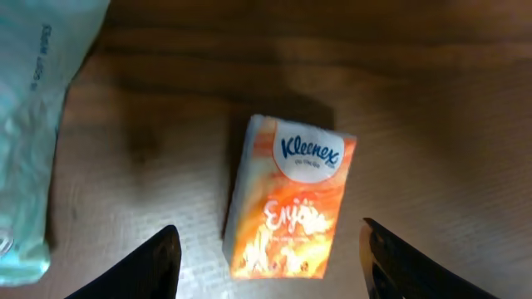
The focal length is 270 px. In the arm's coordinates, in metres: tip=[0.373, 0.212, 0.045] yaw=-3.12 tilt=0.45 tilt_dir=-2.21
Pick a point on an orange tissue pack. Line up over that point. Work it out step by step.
Orange tissue pack: at (290, 199)
Spot straight below the gripper: (250, 227)
Offset right in the picture: about 0.017 m
Offset up in the picture: about 0.012 m
Picture right, in the arm's axes = (cos(yaw), sin(yaw)) = (cos(-3.12), sin(-3.12)) = (-1.000, -0.022)
Picture up, in the arm's axes = (-sin(yaw), cos(yaw)) = (0.022, -1.000)
Move = offset right * picture right + offset up * picture up = 0.017 * (-1.000, -0.022) + 0.012 * (0.022, -1.000) = (-0.017, -0.012) m
Target = tip + move = (0.373, 0.212) + (-0.017, -0.012) = (0.356, 0.200) m
Length of the move = sqrt((-0.017)^2 + (-0.012)^2) = 0.021 m
Lined up before the move (within 0.02 m)? 0.021 >= 0.02, so no
